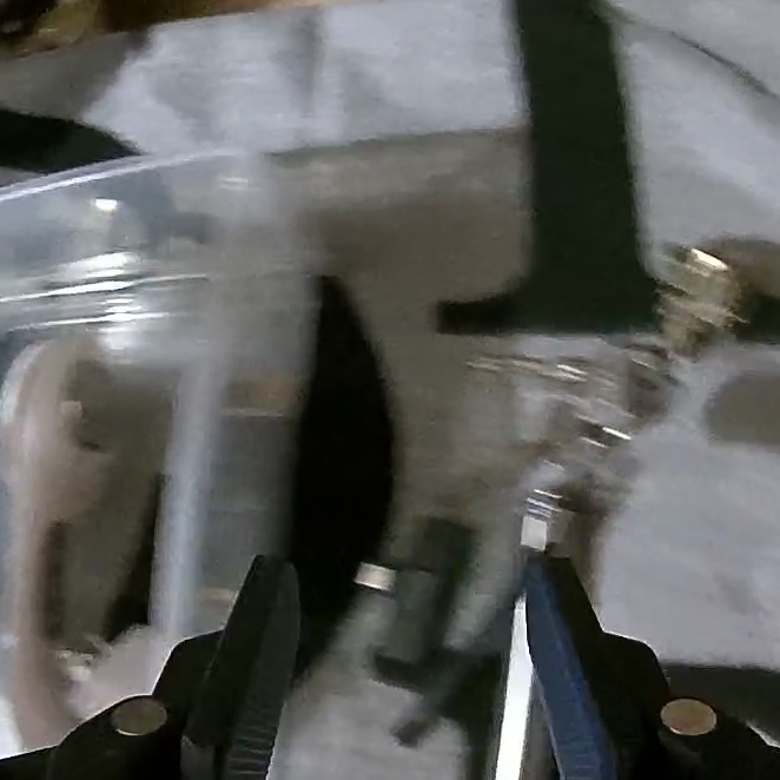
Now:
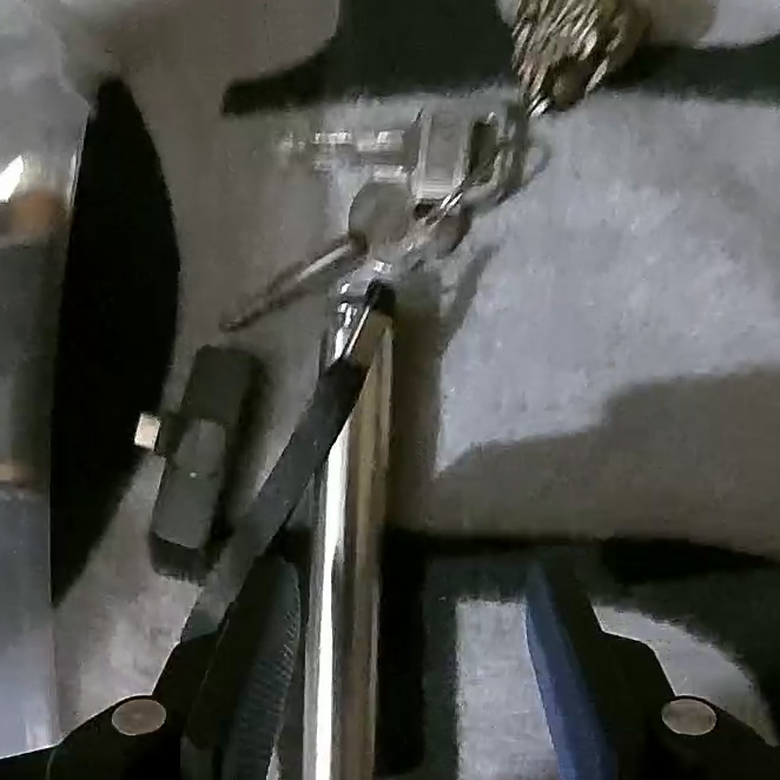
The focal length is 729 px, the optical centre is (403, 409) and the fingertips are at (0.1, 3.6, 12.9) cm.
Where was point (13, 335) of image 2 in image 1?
[255, 489]
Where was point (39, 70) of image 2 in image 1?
[278, 267]
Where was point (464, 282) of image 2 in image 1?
[621, 483]
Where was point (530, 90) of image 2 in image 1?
[673, 343]
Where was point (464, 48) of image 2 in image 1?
[624, 302]
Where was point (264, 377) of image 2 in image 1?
[468, 543]
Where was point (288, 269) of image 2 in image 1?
[489, 463]
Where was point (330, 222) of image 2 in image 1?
[522, 429]
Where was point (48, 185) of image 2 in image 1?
[285, 368]
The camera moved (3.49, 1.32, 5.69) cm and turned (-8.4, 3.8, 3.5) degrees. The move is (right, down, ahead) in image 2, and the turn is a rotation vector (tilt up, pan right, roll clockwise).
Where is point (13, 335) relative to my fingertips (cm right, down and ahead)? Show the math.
Same point in image 1: (255, 489)
Lens distortion: too large to triangulate
Estimated depth ~ 14.8 cm
Right of the camera ~ -8.8 cm
Down from the camera ~ -1.7 cm
From the fingertips = (right, down, depth) - fingertips = (-8.8, -1.7, 14.8) - (0.1, 3.6, 12.9) = (-8.9, -5.3, 1.9) cm
Between the fingers? no
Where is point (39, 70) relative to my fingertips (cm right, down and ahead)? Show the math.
Same point in image 1: (278, 267)
Lens distortion: too large to triangulate
Estimated depth ~ 14.8 cm
Right of the camera ~ -8.9 cm
Down from the camera ~ -8.3 cm
From the fingertips = (right, down, depth) - fingertips = (-8.9, -8.3, 14.8) - (0.1, 3.6, 12.9) = (-9.0, -11.9, 1.9) cm
Between the fingers? no
